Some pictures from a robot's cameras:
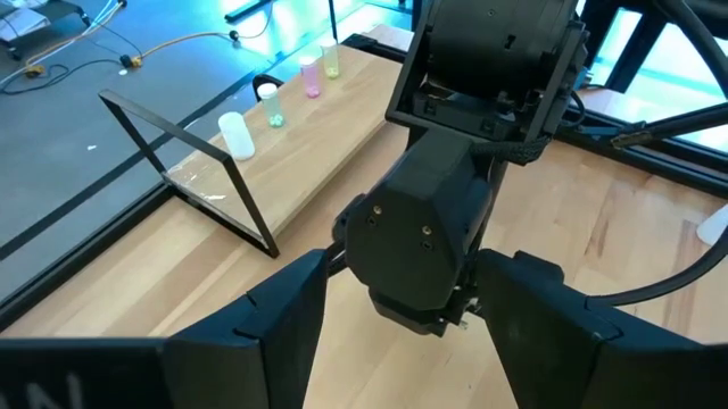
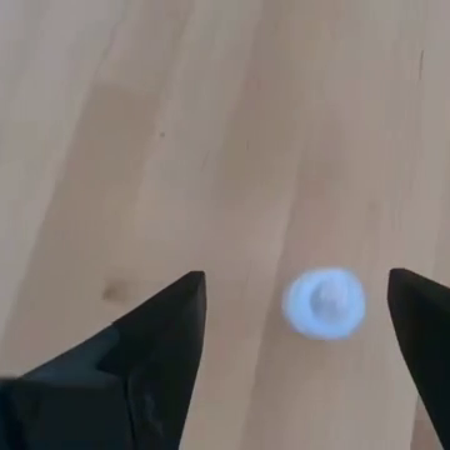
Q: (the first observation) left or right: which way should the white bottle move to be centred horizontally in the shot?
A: Right
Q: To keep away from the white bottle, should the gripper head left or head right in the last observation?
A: Left
